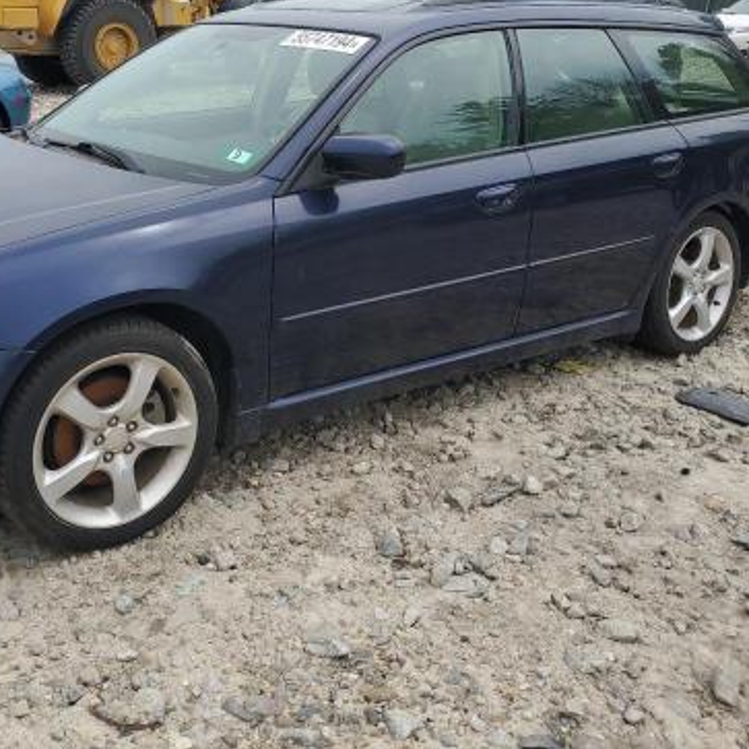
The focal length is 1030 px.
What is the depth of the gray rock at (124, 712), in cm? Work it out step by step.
Opposite edges: (92, 713), (166, 699)
Physical span ≈ 17.6 cm
Span in pixels = √((166 − 92)² + (713 − 699)²) = 75 px
Distance = focal length × physical span / span in pixels = 1030 × 17.6 / 75 = 241.7 cm
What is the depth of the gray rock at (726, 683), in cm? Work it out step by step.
Opposite edges: (728, 659), (727, 707)
Physical span ≈ 11.7 cm
Span in pixels = √((728 − 727)² + (707 − 659)²) = 48 px
Distance = focal length × physical span / span in pixels = 1030 × 11.7 / 48 = 251.1 cm
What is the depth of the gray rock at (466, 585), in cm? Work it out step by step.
Opposite edges: (444, 583), (488, 588)
Physical span ≈ 12.5 cm
Span in pixels = √((488 − 444)² + (588 − 583)²) = 44 px
Distance = focal length × physical span / span in pixels = 1030 × 12.5 / 44 = 292.6 cm
